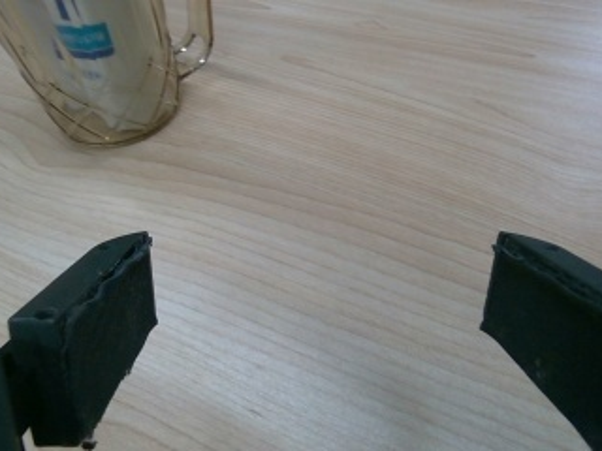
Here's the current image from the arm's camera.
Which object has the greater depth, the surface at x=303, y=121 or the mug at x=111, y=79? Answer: It would be the surface at x=303, y=121.
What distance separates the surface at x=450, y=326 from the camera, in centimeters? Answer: Close to 15.2cm.
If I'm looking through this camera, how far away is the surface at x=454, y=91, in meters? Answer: That's 0.233m.
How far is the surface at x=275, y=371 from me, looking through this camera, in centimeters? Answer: I'd estimate 14.2cm.
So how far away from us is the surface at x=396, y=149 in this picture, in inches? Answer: It's roughly 8.1in from the lens.
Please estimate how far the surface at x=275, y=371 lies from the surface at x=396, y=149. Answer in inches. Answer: I get 4.8in.
